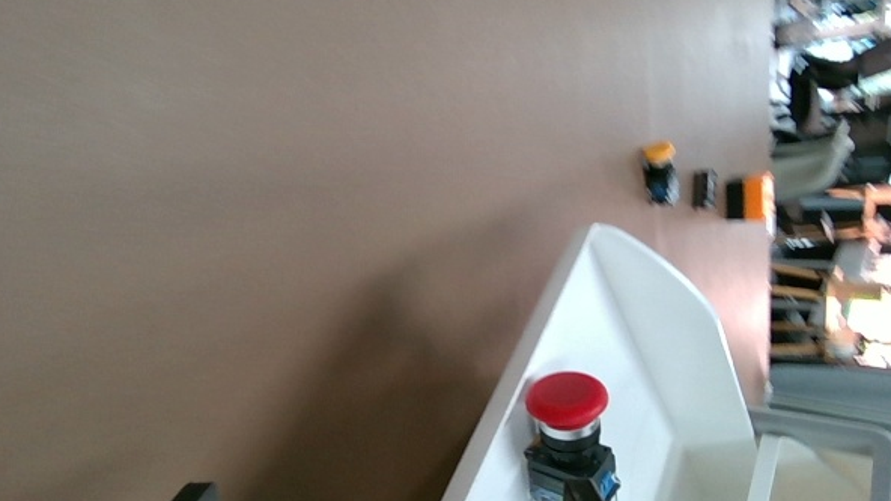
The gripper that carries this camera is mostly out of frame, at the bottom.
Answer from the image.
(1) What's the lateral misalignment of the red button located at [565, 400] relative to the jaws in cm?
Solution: Something like 7.7 centimetres right.
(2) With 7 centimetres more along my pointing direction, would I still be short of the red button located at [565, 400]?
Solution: yes
